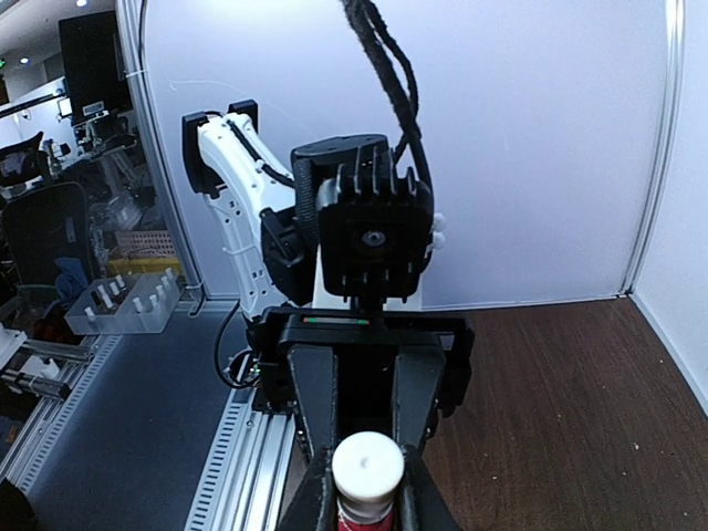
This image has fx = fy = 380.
### Judging by depth only, is the surface at 412,345 nearer to the viewer than the surface at 339,260? Answer yes or no.
No

### Along the viewing direction, how far away is the surface at 81,31? In inches, please.
20.1 inches

### Checking: how far is the surface at 502,424 from my camera right now? In inches, please.
19.8 inches

### Judge whether the surface at 523,174 lies more than 35 inches away from the camera. Answer yes or no.
No

### Distance of the surface at 168,145 from the lens? In inches, please.
25.2 inches

### Kindly provide the distance between the surface at 502,424 and the surface at 81,31. In inches, please.
41.4 inches

